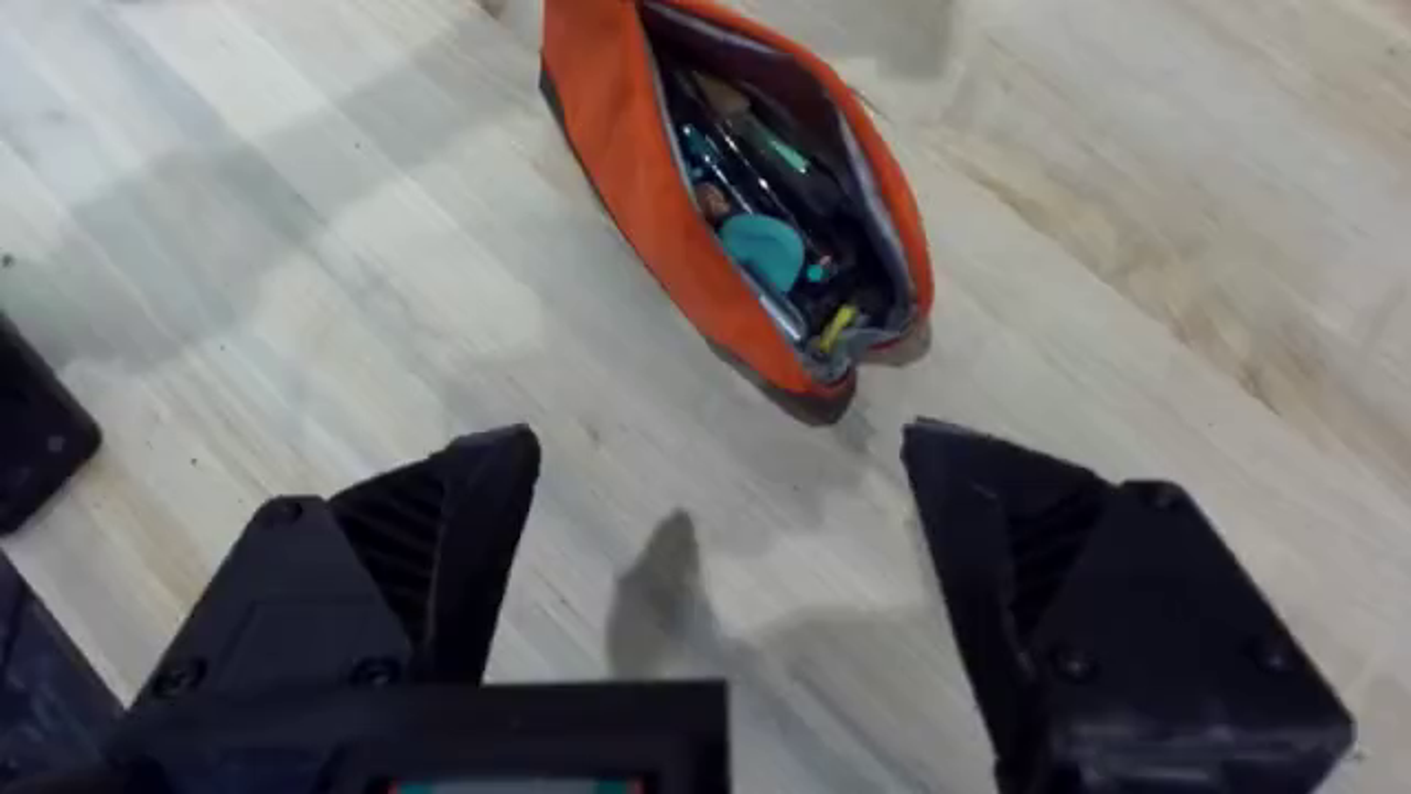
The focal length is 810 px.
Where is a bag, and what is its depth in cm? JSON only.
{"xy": [739, 188], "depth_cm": 35.8}
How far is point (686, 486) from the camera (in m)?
0.37
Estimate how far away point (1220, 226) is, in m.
0.37
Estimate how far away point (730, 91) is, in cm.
35.8
